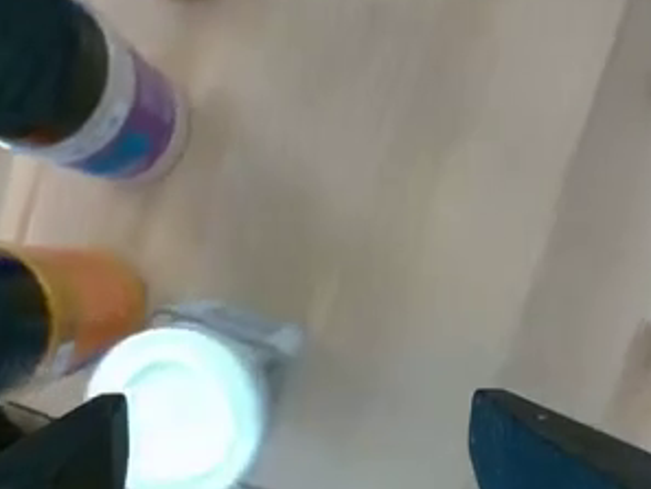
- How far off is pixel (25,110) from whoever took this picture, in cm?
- 17.2 cm
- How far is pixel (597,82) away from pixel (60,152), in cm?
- 19.0 cm
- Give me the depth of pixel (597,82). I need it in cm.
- 27.4 cm
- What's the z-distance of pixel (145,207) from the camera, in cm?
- 27.9 cm
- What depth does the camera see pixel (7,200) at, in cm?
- 32.5 cm
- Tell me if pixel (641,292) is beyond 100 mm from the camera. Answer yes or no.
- yes
